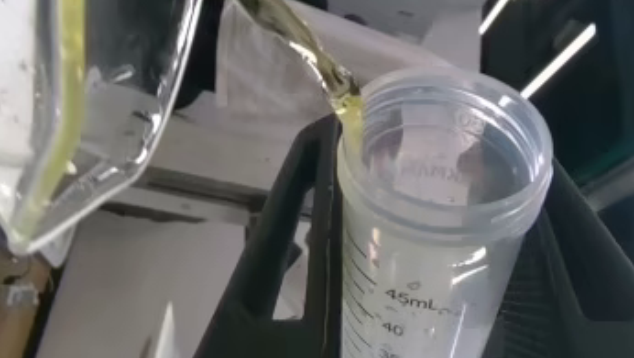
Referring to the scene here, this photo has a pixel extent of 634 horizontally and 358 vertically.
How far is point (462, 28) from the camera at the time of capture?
3.679 metres

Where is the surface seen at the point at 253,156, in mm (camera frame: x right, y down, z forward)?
(-201, -73, 1980)

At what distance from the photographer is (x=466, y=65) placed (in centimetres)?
361.5

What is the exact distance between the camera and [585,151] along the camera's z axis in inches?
164.79

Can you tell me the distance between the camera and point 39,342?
9.822ft

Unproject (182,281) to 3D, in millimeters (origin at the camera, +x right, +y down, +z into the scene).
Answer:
(-697, 537, 3211)

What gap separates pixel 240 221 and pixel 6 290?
3.298ft

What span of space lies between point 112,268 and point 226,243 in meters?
0.586

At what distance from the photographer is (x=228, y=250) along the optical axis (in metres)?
3.300

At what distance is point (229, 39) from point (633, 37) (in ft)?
11.289

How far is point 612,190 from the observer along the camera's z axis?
3758mm

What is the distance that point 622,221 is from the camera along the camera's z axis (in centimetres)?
401.6

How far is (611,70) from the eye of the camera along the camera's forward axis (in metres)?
4.127

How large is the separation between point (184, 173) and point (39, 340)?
1.622 m

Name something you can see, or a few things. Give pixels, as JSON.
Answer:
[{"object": "beaker", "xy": [28, 13]}]
